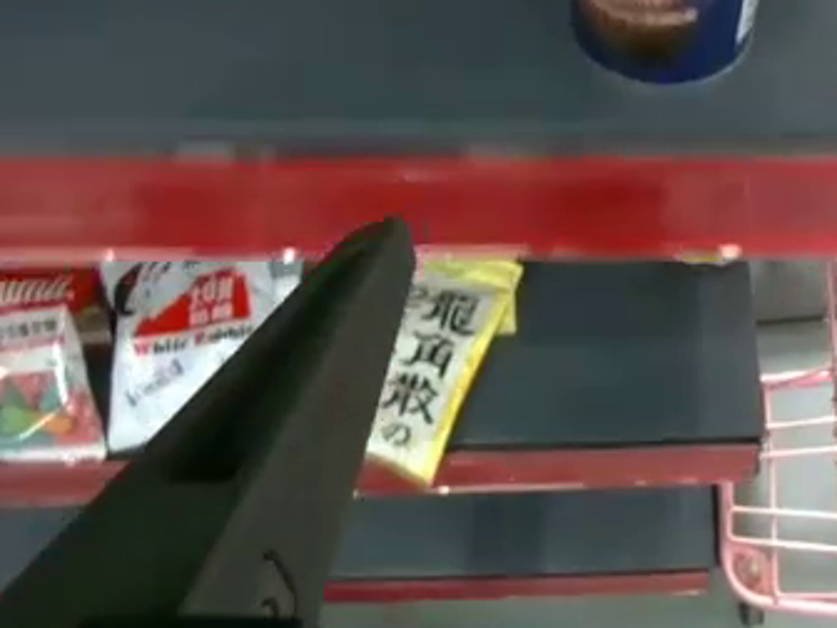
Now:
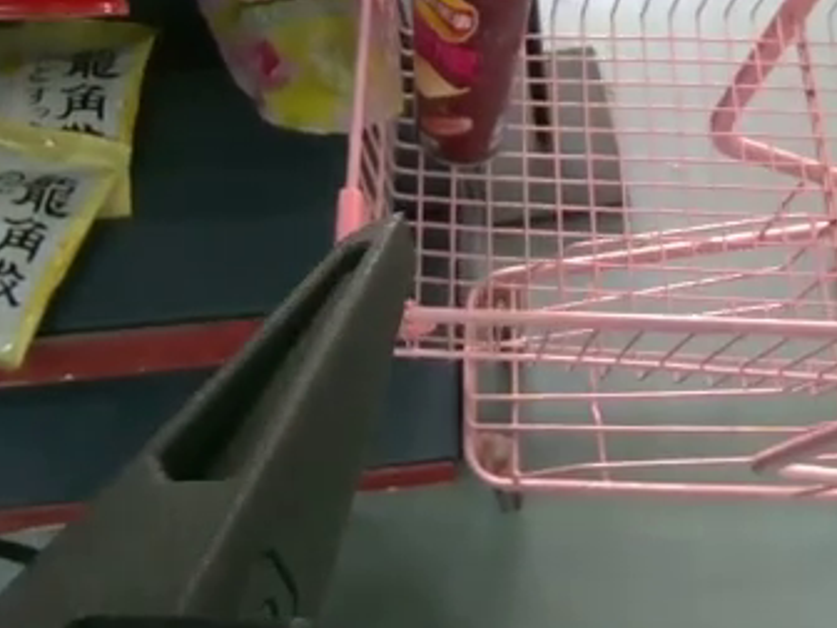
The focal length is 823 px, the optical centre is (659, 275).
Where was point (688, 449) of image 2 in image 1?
out of view
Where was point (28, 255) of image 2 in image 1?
[439, 371]
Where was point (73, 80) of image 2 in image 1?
hidden
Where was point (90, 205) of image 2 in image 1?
[490, 324]
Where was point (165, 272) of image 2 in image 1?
[554, 394]
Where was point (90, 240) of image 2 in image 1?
[486, 359]
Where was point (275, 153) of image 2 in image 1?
[646, 279]
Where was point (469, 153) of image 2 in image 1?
out of view
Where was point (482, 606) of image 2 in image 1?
out of view
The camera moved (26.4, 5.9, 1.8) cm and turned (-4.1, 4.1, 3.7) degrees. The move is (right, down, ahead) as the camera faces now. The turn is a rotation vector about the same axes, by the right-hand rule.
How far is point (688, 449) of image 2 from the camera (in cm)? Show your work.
In image 1: out of view, so can't triangulate
Estimated depth ≈ 113.9 cm
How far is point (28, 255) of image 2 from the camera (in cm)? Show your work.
In image 1: (439, 371)
Lens distortion: small
Corrected for the turn = (439, 371) rotated by (4.1, -4.1, -3.7) degrees = (381, 329)
Disparity in x = 381 - 28 = 353 px
Pixels from centre = 381 - 659 = -278 px
Depth = (focal length × move right - pixels from centre × move ahead) / disparity = (823 × 26.4 - (-278) × 1.8) / 353 = (21727.2 - (-500.4)) / 353 = 22227.6 / 353 = 63.0 cm
